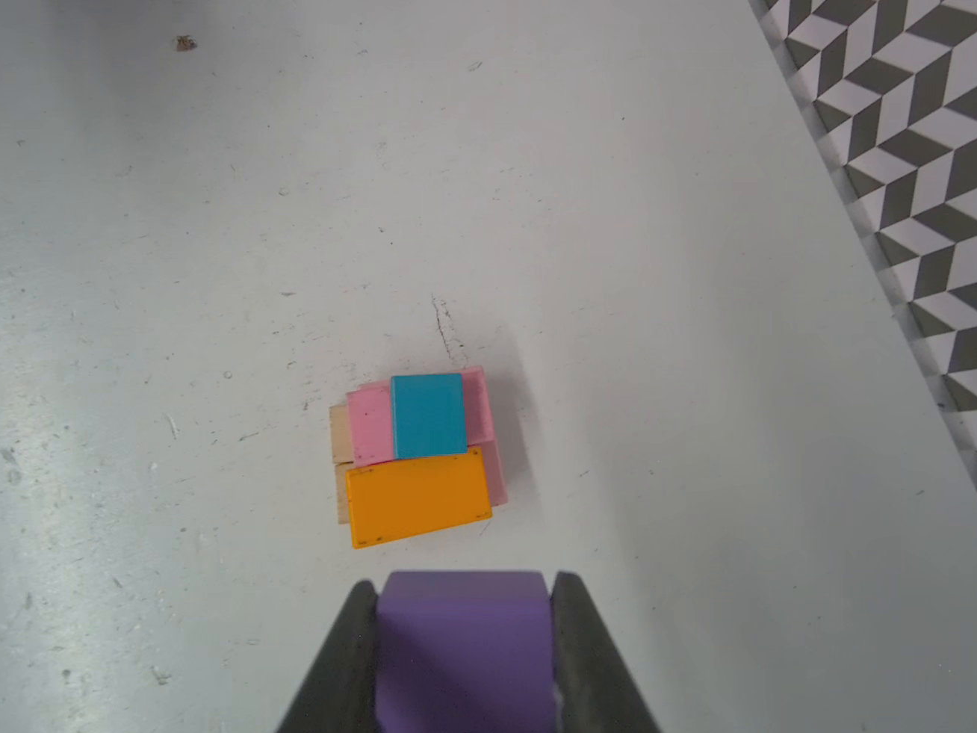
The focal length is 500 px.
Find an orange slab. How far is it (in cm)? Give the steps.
Location: (416, 496)
Opposite edges: (349, 509), (486, 483)
Apparent size = √((486 − 349)² + (509 − 483)²) = 139 px
Actual size ≈ 5.8 cm
Depth = focal length × actual size / apparent size = 500 × 5.8 / 139 = 20.9 cm
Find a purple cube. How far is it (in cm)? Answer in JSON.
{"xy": [466, 627], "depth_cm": 7.9}
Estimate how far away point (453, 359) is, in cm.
26.5
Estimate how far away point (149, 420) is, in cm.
23.4
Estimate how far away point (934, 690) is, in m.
0.269
